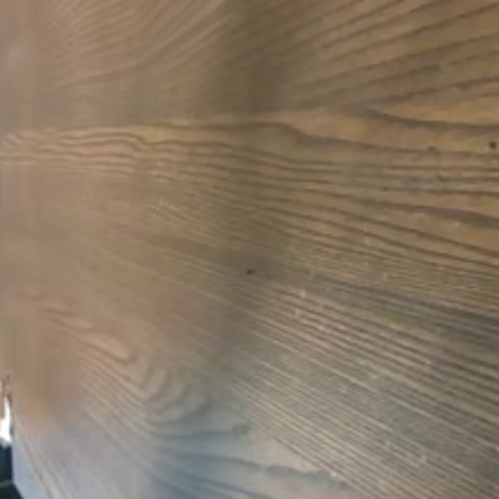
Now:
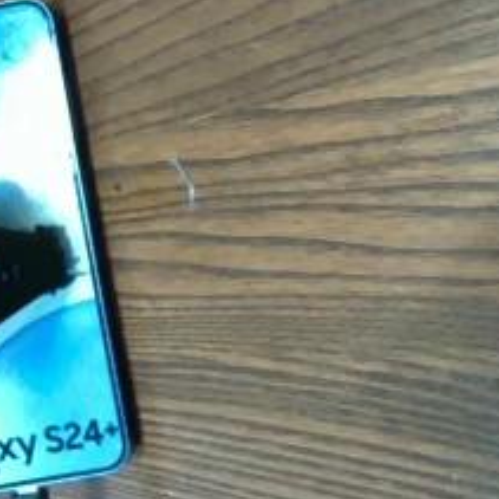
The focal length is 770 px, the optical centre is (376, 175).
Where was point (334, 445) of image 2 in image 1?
out of view
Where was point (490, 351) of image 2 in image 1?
out of view
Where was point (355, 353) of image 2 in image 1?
out of view
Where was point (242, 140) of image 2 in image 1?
out of view
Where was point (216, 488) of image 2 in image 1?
out of view
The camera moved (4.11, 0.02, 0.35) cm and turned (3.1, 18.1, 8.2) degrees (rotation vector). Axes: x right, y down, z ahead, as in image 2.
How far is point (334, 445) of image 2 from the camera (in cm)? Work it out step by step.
Same point in image 1: out of view, so can't triangulate
Estimated depth ≈ 20.7 cm
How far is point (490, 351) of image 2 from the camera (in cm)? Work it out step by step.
Same point in image 1: out of view, so can't triangulate
Estimated depth ≈ 17.7 cm
